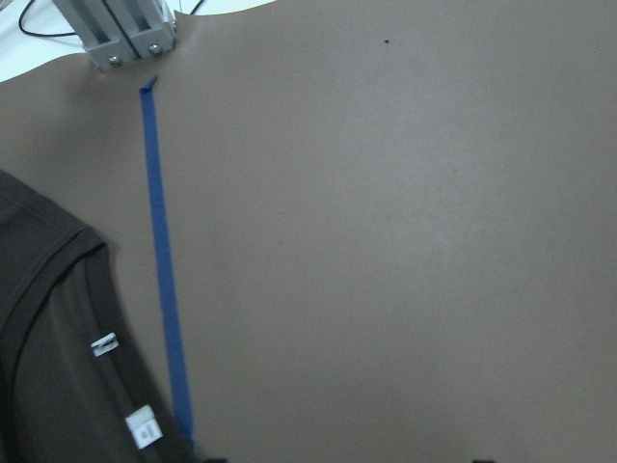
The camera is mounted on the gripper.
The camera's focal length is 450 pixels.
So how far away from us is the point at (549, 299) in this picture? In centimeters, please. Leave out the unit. 24.0
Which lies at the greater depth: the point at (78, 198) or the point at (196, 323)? point at (78, 198)
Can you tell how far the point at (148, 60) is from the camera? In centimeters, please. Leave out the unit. 35.9
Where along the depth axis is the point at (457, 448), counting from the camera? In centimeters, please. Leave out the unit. 21.6
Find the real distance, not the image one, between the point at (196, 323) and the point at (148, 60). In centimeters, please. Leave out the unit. 22.4
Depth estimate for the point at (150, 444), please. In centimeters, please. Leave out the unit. 23.6
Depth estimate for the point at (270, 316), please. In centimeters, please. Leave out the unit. 25.7
